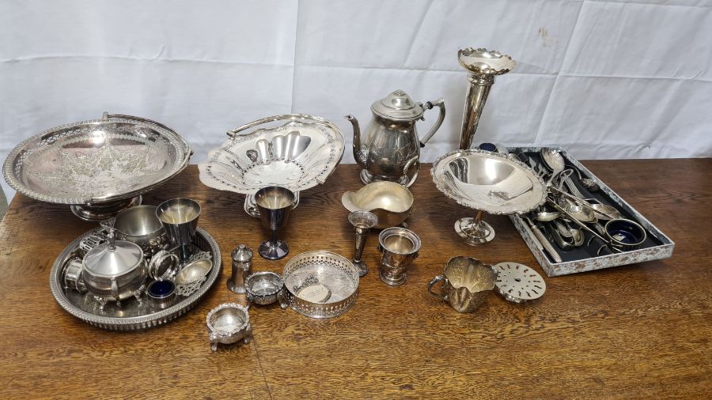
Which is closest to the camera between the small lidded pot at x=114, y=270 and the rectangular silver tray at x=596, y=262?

The small lidded pot

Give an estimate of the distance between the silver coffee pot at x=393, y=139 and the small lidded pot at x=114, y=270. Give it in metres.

About 0.58 meters

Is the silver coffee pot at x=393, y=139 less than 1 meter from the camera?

Nope

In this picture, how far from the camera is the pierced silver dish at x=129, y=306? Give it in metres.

About 1.10 meters

